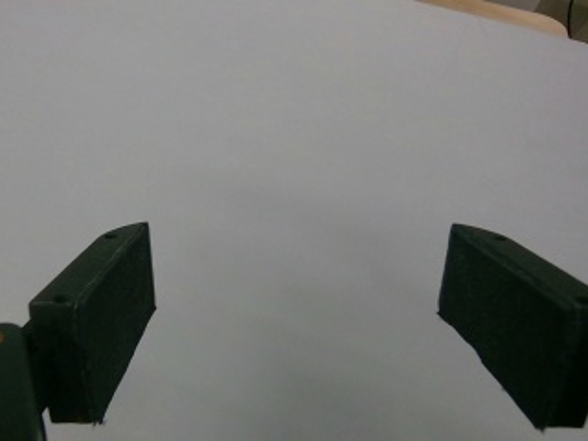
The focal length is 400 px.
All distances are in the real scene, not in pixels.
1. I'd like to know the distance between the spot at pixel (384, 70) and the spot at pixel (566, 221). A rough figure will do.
They're about 14 cm apart.
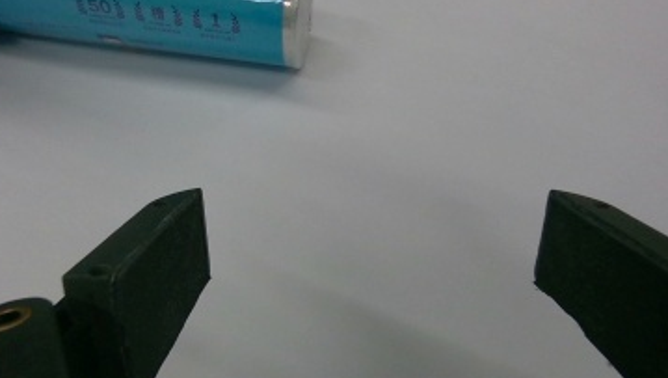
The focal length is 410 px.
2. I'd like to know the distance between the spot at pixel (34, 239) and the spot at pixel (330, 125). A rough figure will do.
They're about 13 cm apart.
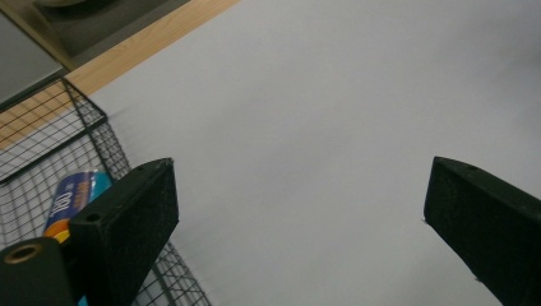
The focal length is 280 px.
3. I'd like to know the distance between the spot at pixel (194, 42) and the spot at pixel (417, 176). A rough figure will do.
They're about 33 cm apart.
